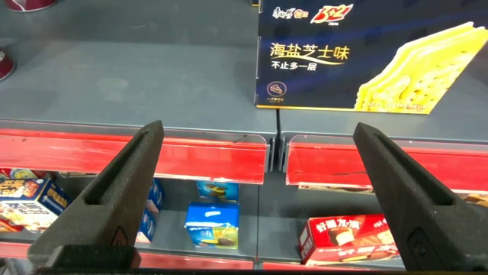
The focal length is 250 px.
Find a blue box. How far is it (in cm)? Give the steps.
Position in the image: (212, 218)
Edge pixels: (185, 224), (238, 226)
Size in pixels = √((238 − 185)² + (226 − 224)²) = 53 px
True size ≈ 9.5 cm
Distance = focal length × true size ÷ size in pixels = 250 × 9.5 ÷ 53 = 44.8 cm
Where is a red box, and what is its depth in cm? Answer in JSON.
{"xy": [343, 239], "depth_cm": 44.7}
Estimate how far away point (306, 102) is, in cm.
22.9
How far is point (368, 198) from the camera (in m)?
0.603
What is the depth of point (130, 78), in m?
0.268
